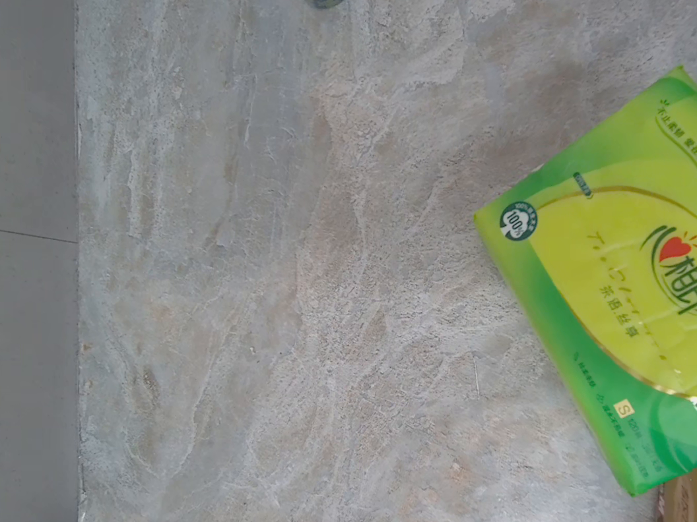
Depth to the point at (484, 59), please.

25.9 centimeters

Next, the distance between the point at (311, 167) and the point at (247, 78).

7.9 centimeters

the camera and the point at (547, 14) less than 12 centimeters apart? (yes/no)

No

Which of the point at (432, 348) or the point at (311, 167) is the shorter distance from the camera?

The point at (432, 348)

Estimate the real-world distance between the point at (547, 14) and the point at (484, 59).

3.9 centimeters

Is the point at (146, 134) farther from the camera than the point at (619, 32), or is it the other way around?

The point at (146, 134)

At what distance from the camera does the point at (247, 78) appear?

33.2 centimeters

